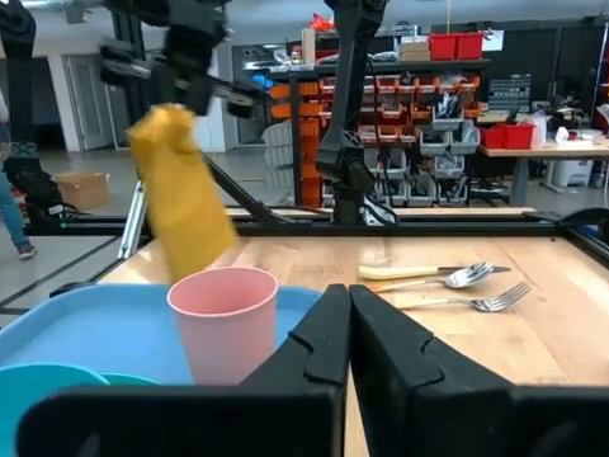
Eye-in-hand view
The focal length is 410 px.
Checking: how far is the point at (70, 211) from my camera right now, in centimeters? 85.2cm
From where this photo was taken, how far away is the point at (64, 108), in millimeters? 4778mm
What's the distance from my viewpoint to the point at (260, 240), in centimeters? 74.8cm
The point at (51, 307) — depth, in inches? 18.9in
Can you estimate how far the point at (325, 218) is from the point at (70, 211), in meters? 0.530m
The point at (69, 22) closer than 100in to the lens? No
